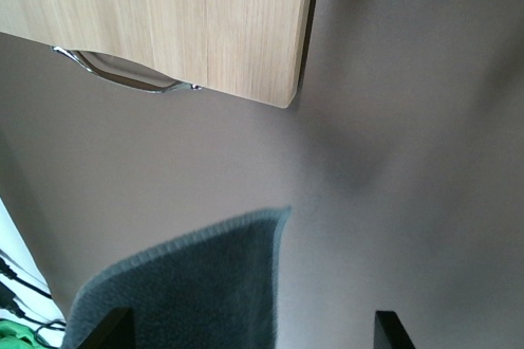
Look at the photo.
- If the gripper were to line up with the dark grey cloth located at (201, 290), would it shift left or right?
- Easy: left.
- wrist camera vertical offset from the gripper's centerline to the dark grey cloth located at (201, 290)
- A correction of 0.006 m up.
